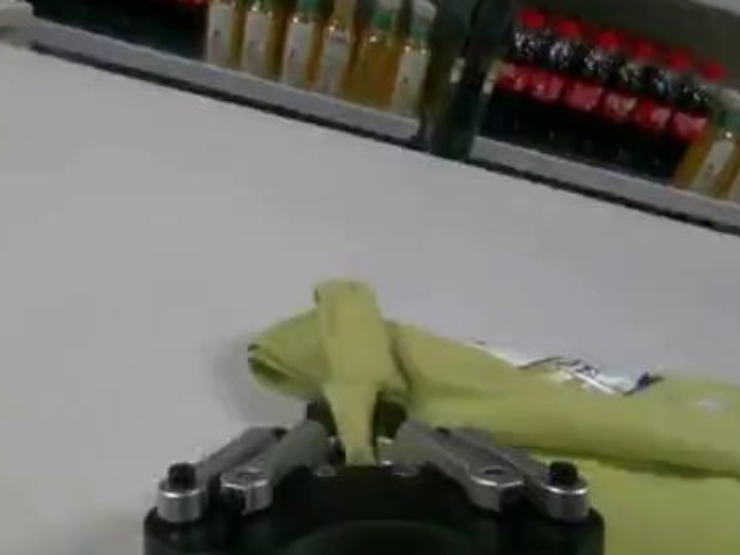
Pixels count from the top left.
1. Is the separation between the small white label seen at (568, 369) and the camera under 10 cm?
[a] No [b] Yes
a
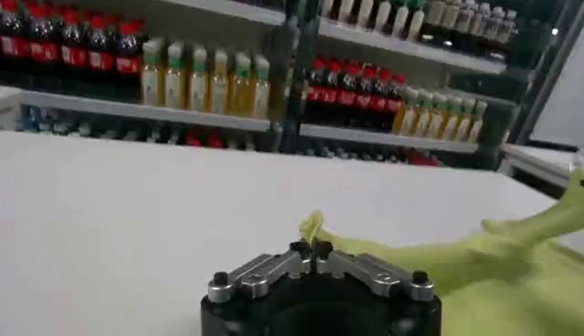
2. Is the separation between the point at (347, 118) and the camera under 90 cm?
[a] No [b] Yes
a
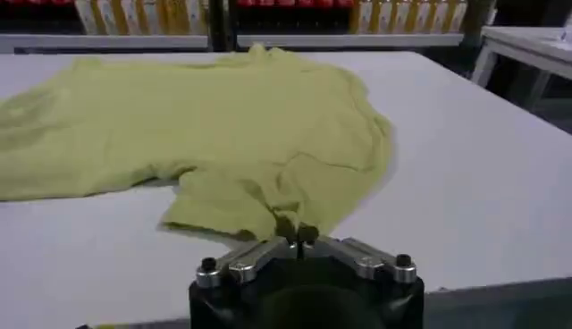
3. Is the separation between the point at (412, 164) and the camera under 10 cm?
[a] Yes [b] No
b
